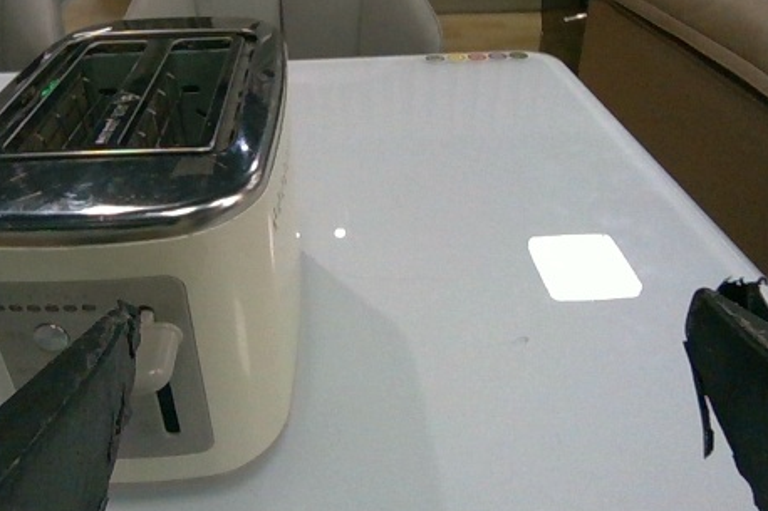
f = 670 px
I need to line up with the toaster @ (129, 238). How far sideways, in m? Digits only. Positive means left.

0.085

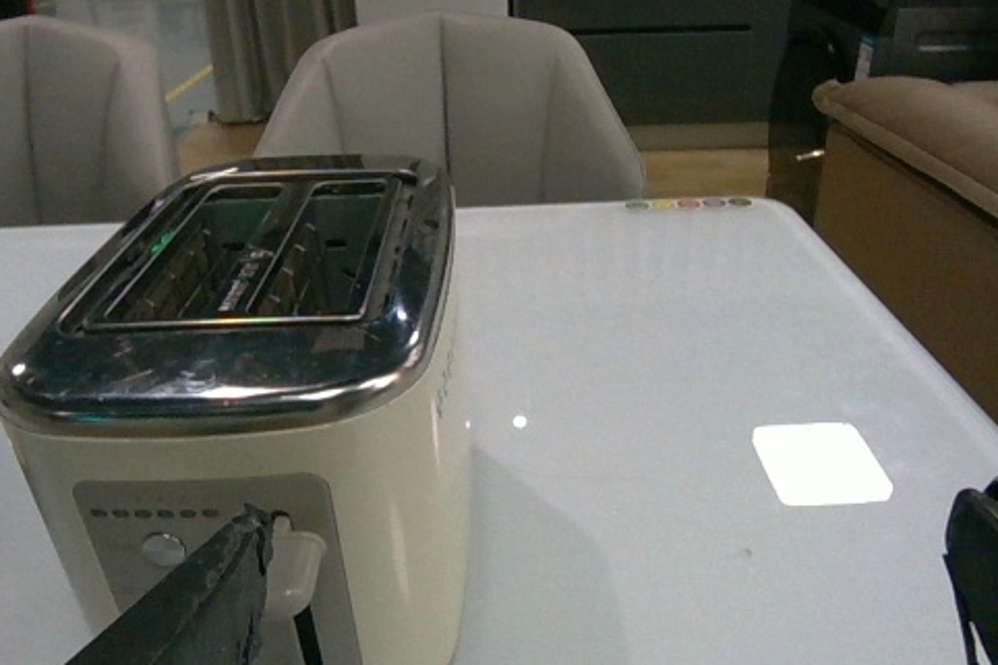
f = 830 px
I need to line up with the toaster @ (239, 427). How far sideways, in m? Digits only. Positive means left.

0.092

